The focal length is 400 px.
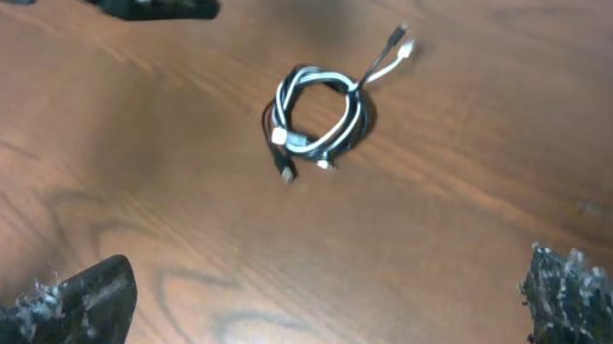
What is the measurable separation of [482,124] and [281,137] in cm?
22.5

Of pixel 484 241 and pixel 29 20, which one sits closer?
pixel 484 241

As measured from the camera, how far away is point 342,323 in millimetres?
386

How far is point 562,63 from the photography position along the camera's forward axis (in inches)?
16.69

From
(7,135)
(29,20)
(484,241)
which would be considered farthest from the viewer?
(29,20)

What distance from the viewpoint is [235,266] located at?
17.15 inches

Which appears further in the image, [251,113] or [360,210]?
[251,113]

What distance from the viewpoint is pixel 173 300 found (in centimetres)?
44.0

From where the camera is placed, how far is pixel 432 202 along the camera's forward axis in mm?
406

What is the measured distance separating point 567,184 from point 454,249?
13.0 cm

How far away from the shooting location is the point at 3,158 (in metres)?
0.588

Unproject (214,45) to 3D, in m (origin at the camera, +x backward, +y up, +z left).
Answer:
(-0.566, 0.183, 0.132)

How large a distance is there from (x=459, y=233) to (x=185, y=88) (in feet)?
1.310

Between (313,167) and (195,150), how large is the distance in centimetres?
15.9

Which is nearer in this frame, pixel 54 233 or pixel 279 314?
pixel 279 314

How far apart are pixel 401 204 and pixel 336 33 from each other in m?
0.252

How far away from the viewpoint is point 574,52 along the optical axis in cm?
42.5

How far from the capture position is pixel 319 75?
0.478 metres

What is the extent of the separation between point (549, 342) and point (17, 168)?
0.673 meters

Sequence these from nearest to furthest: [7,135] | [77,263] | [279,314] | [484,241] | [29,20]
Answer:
[484,241] < [279,314] < [77,263] < [7,135] < [29,20]

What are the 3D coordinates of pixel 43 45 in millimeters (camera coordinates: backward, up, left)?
(-665, 213, 441)

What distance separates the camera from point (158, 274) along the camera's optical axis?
0.456 meters

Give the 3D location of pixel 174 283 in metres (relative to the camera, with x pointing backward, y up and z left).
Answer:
(-0.447, -0.123, 0.145)
